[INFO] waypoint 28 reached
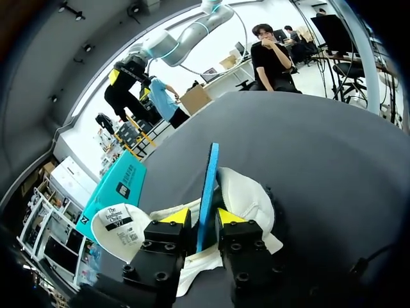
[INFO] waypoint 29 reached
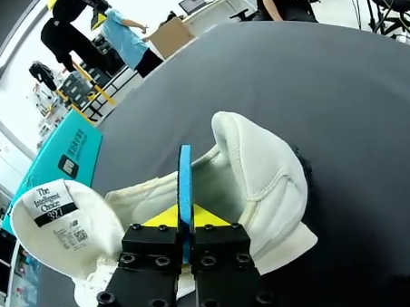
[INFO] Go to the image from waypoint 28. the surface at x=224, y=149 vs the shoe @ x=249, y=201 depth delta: 26.4 centimetres
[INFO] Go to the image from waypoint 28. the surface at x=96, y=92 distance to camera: 222.6 centimetres
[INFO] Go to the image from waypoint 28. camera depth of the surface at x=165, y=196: 37.2 centimetres
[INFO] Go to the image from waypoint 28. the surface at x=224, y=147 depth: 37.3 centimetres
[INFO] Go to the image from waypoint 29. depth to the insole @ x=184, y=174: 11.2 centimetres
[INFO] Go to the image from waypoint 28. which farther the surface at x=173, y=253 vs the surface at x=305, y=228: the surface at x=305, y=228
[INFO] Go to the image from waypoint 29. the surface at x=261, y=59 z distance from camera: 34.4 centimetres
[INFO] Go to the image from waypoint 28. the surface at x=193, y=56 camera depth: 245.5 centimetres
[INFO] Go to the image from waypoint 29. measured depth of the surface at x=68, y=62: 142.5 centimetres
